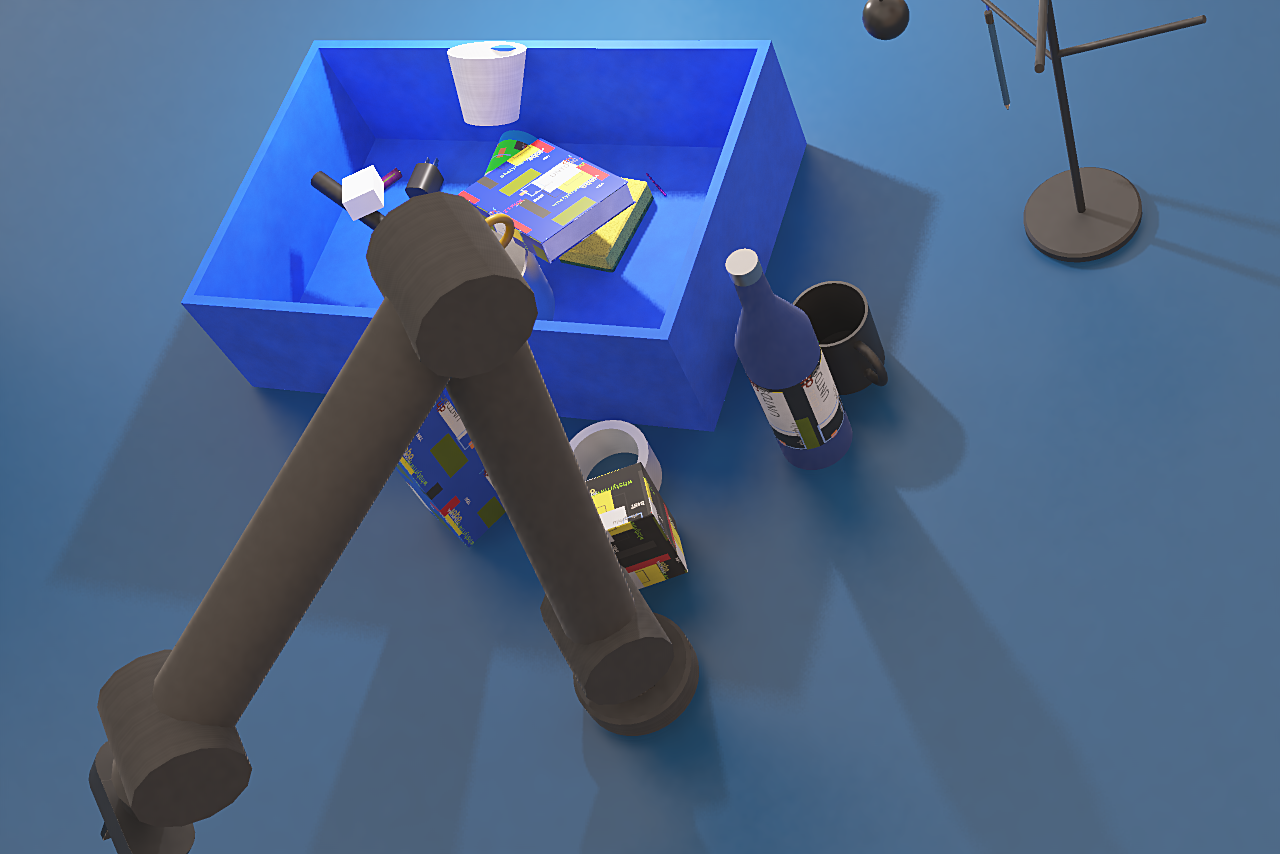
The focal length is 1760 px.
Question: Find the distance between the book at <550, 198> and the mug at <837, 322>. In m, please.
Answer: 0.35 m

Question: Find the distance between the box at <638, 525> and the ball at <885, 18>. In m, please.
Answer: 0.53 m

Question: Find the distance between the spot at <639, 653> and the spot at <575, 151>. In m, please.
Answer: 0.78 m

